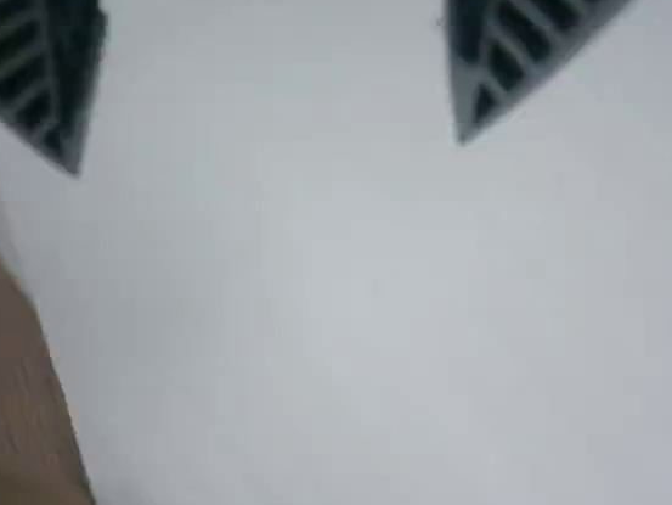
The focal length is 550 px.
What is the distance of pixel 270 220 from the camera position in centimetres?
24.0

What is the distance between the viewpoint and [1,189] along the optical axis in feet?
0.710

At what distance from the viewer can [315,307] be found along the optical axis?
0.256 m

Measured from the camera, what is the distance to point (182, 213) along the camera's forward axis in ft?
0.760

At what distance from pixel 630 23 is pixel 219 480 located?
11.25 inches

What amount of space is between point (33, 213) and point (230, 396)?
116 millimetres

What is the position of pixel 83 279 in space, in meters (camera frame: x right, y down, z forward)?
(-0.106, 0.011, 0.231)

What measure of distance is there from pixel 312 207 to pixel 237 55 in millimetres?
71

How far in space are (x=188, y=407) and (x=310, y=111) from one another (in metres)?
0.145

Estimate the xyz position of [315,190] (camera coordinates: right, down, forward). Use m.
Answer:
(-0.009, -0.027, 0.241)

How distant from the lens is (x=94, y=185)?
0.222 metres

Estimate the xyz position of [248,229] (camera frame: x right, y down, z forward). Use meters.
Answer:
(-0.038, -0.010, 0.239)

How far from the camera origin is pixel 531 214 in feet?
0.869

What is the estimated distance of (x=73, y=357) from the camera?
238mm

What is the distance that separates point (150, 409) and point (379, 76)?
180 mm

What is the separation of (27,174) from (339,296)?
0.140 meters

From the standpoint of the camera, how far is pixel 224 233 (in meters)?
0.237

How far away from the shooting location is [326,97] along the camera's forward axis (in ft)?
0.763
